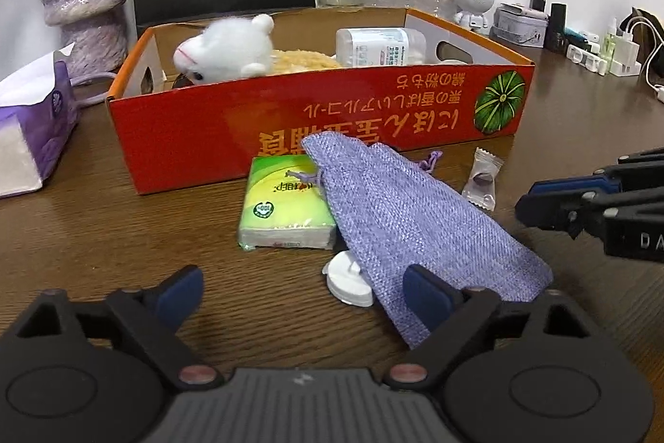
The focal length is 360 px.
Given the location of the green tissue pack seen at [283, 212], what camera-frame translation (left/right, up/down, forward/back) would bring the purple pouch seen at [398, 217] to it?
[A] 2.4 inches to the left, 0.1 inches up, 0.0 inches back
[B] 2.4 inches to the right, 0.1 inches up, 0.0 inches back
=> [A]
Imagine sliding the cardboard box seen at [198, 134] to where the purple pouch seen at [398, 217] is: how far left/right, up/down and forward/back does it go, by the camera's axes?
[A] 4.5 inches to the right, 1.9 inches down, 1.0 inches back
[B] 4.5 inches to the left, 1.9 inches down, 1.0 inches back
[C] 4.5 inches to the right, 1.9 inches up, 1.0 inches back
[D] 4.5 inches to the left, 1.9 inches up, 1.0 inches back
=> [A]
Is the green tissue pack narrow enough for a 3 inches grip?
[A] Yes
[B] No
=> [A]
